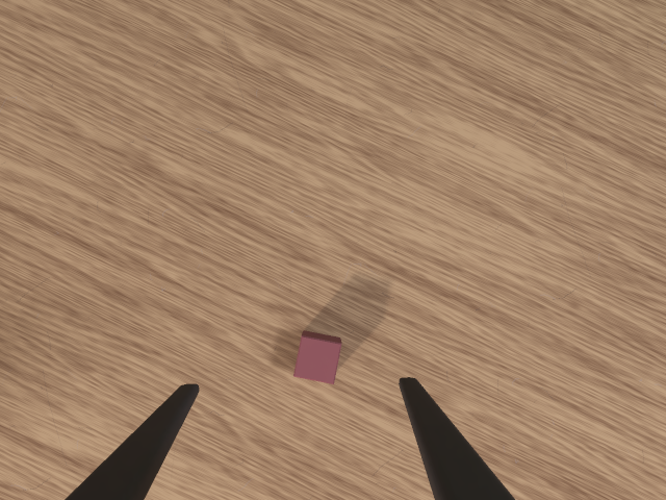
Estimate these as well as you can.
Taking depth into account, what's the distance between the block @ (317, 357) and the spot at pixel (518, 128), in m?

It comes to 0.26 m.

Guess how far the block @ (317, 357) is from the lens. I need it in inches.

The block @ (317, 357) sits about 12 in away.

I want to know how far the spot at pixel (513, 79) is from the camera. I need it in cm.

About 36 cm.

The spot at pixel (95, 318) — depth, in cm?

Approximately 34 cm.

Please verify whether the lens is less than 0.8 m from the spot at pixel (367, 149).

Yes

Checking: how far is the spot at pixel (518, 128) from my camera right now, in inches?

Around 14 in.

